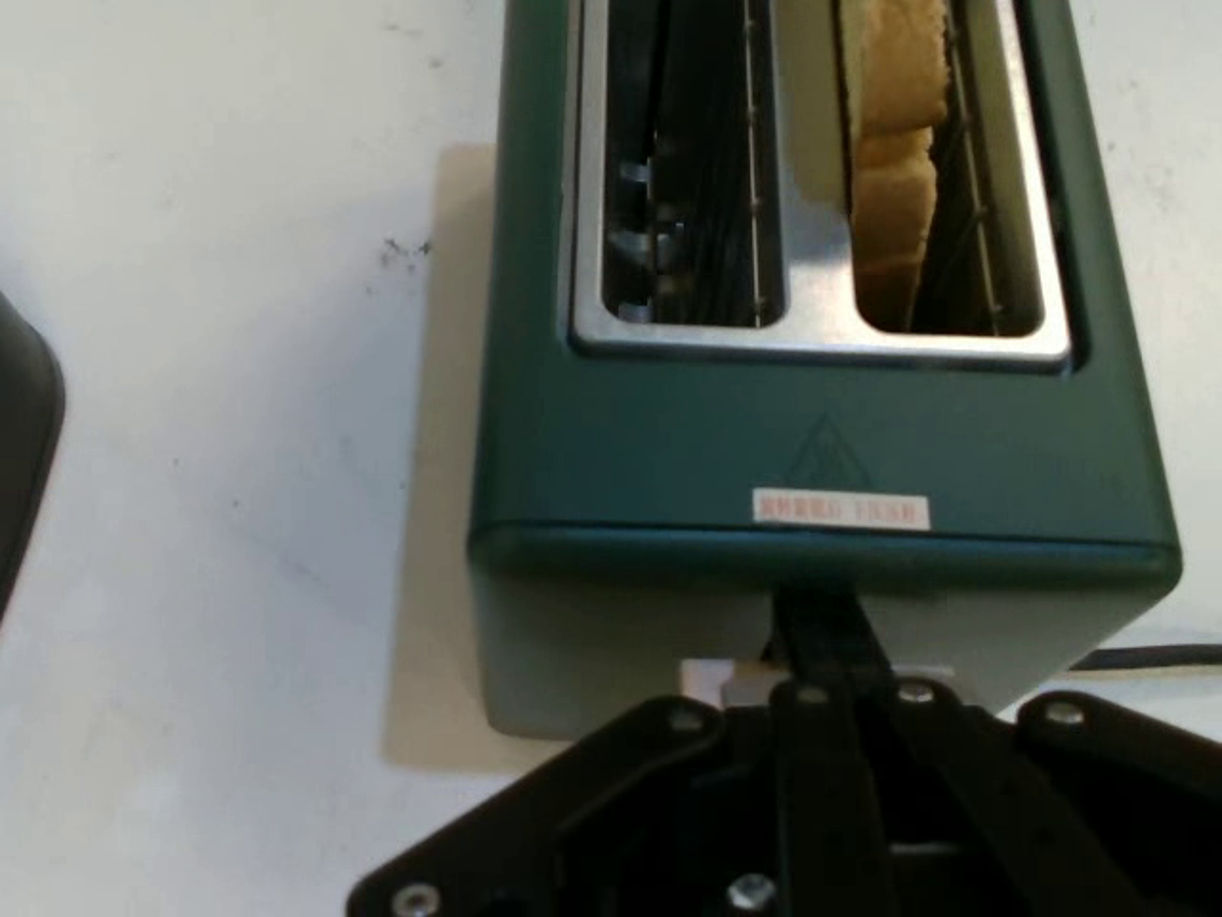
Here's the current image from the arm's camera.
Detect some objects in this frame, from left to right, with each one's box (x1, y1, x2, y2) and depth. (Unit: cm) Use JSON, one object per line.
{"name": "black plastic object", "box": [0, 296, 65, 617], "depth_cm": 34.9}
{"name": "green toaster", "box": [468, 0, 1182, 737], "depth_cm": 20.0}
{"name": "bread slice", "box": [840, 0, 949, 149], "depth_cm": 19.8}
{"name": "bread slice", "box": [852, 130, 936, 264], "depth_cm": 21.1}

